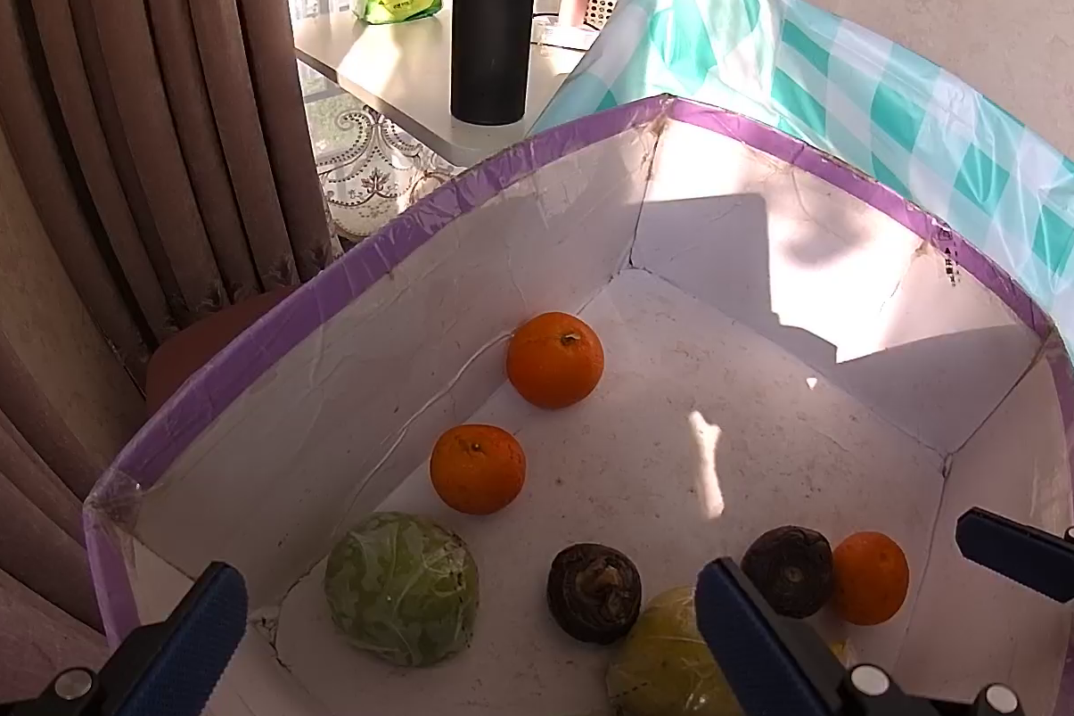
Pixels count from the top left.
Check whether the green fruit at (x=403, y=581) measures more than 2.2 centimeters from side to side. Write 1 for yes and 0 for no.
1
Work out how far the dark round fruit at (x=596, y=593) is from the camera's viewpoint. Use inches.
7.4 inches
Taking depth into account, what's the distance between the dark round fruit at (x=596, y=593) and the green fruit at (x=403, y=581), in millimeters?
69 millimeters
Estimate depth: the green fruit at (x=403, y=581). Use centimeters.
18.0 centimeters
